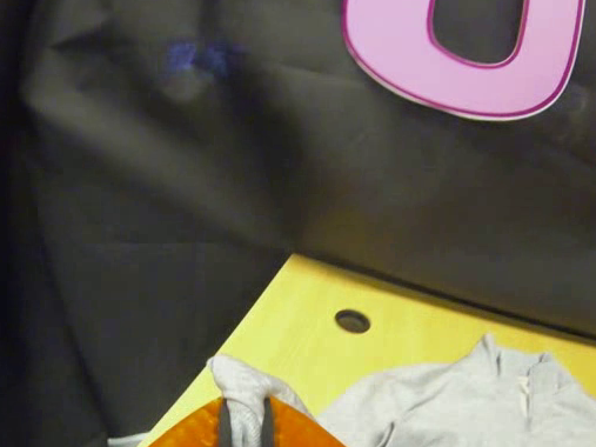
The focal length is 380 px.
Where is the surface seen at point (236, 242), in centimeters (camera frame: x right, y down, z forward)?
(-9.1, 3.3, 55.5)

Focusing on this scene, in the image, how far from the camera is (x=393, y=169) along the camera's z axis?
47.6 centimetres

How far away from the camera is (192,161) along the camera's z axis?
19.10 inches

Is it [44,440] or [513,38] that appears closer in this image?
[513,38]

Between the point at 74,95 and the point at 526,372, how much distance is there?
0.756 meters

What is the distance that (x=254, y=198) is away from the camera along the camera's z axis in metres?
0.520

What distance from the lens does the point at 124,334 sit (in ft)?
2.103

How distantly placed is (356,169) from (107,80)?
0.351 m

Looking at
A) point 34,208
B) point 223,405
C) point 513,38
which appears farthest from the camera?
point 34,208

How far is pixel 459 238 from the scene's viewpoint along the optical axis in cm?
51.7

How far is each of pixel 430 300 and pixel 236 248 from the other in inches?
12.98

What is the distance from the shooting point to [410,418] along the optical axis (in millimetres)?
338

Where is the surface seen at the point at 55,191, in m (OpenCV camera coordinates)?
(-0.351, -0.058, 0.466)

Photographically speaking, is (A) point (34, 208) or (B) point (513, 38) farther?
(A) point (34, 208)

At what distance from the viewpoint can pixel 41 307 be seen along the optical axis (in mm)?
543

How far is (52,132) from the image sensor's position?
0.415 metres

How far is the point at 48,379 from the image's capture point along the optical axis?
0.573 metres

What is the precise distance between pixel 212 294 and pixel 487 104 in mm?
512

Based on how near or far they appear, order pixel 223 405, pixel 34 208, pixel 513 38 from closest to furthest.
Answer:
pixel 223 405
pixel 513 38
pixel 34 208

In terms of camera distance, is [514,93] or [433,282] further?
[433,282]

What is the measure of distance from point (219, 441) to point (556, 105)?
1.732 feet

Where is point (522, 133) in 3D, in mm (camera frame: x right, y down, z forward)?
(296, -134, 416)

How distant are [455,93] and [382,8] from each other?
0.469ft
